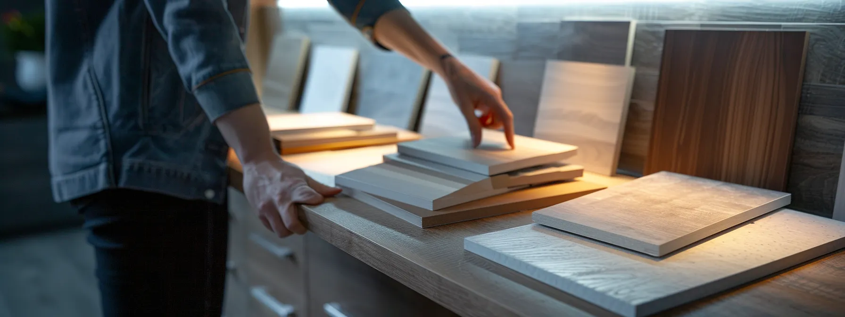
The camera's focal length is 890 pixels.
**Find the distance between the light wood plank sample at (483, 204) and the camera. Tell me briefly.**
I'd estimate 1.22m.

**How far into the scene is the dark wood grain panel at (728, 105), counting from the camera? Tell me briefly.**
Looks like 1.27m.

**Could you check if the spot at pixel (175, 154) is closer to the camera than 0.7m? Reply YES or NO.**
NO

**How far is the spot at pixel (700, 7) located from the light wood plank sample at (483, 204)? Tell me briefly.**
roughly 0.46m

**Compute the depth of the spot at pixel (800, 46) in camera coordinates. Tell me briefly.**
Estimated at 1.20m.

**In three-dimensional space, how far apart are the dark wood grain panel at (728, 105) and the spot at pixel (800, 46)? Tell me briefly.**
0.13m or so.

